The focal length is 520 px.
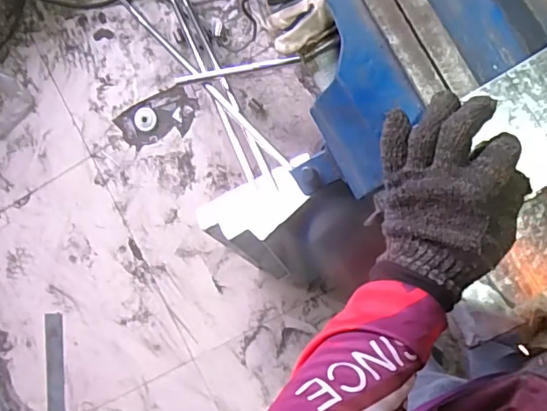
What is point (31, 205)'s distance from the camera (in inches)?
53.71

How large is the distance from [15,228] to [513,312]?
3.948 ft

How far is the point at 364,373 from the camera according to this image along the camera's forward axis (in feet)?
1.155

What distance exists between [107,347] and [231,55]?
82.2 cm

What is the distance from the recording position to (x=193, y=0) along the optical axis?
1.262 metres

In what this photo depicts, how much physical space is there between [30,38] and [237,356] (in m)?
0.974

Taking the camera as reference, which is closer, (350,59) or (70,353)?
(350,59)

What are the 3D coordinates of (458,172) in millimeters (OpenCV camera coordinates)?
(145, -26, 410)

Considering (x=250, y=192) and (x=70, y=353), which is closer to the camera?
(x=250, y=192)

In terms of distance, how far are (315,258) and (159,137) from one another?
49.8 centimetres

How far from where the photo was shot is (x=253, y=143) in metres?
1.064

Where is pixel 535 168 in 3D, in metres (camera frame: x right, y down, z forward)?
(0.224, -0.032, 0.448)

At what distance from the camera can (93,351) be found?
4.527 ft

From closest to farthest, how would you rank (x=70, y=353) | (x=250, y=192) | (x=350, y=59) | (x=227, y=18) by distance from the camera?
1. (x=350, y=59)
2. (x=250, y=192)
3. (x=227, y=18)
4. (x=70, y=353)

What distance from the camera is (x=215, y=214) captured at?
3.387 feet

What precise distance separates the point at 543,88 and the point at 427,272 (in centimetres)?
18.4

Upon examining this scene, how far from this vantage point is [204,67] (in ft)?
3.794

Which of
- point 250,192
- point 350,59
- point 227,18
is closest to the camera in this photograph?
point 350,59

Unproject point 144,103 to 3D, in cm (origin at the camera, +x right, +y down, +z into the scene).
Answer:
(-32.8, -25.9, 130.4)

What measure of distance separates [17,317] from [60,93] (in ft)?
2.027

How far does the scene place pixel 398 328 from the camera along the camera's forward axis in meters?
0.377

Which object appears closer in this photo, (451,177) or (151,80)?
(451,177)

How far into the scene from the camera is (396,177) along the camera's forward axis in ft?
1.455
